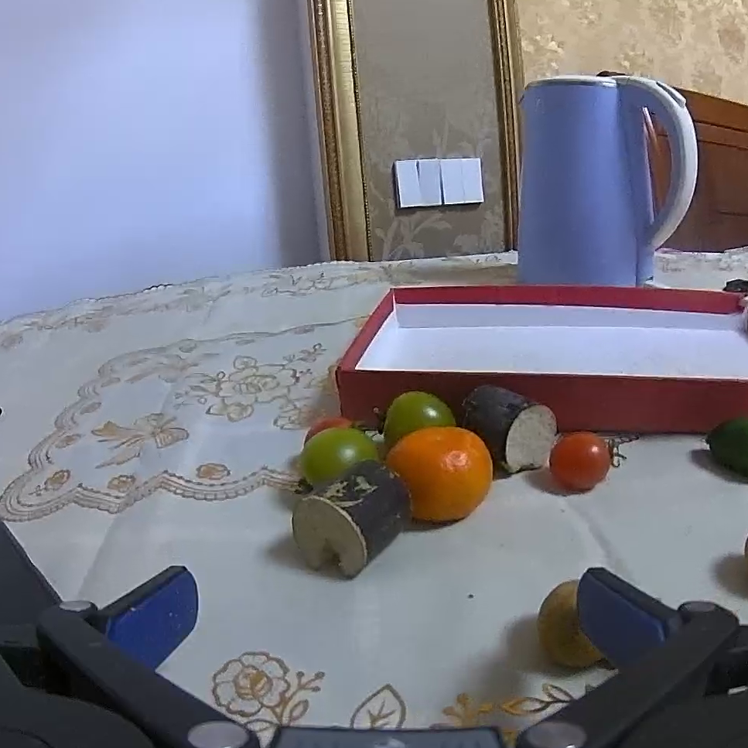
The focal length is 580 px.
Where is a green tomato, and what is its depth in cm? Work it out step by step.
Pixel: (333, 449)
Opposite edges: (301, 467), (367, 436)
Apparent size = √((367 - 301)² + (467 - 436)²) = 73 px
Actual size ≈ 3.2 cm
Depth = focal length × actual size / apparent size = 580 × 3.2 / 73 = 25.4 cm
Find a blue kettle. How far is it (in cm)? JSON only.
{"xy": [591, 226], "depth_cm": 51.2}
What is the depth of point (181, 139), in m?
0.919
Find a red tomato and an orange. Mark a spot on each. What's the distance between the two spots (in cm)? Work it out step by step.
Red tomato: pixel (578, 456), depth ≈ 24.8 cm
Orange: pixel (445, 467), depth ≈ 23.0 cm
Offset in the image plane ≈ 6.2 cm
Depth offset = 24.8 - 23.0 = 1.8 cm
Total distance = √(offset in the image plane² + depth offset²) = √(6.2² + 1.8²) = 6.5 cm
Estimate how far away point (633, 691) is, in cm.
6.9
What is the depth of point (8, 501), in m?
0.273
